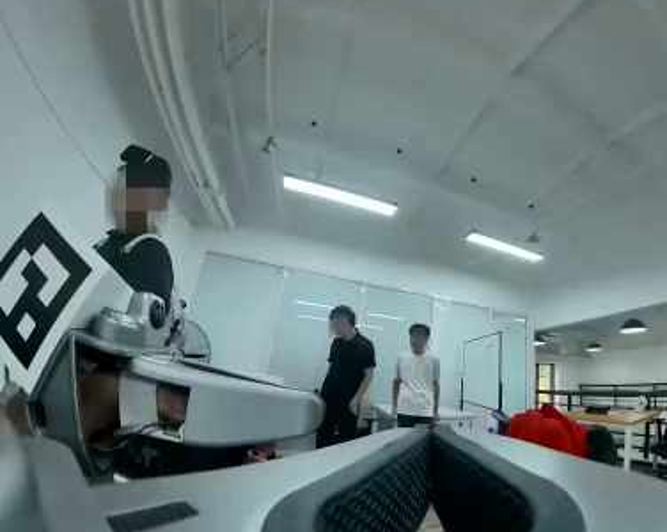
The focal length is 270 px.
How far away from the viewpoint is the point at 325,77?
2688 millimetres

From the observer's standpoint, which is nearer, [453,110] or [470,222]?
[453,110]

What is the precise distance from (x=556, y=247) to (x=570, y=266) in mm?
584

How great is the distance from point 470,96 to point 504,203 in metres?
1.869

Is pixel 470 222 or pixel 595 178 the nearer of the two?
pixel 595 178

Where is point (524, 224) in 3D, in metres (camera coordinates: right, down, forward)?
(2.961, -0.753, 3.521)

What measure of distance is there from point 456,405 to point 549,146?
4010 millimetres

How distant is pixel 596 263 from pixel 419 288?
3.079 metres

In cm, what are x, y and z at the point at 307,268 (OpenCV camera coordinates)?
(-37.4, 3.7, 401.7)

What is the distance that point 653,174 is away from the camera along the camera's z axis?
1787mm

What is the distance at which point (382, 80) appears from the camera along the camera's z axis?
2538 mm

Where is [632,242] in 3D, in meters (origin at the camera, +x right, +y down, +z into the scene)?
(4.250, -0.507, 2.325)

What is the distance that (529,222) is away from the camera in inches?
135.89

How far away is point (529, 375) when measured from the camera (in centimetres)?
379.9

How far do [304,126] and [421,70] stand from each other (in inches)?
63.59

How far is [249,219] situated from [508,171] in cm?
374.7

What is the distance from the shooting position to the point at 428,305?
158.83 inches

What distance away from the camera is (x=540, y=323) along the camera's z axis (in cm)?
396.0

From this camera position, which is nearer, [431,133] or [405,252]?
[431,133]

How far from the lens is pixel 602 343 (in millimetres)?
4542

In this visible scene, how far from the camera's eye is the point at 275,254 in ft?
13.286
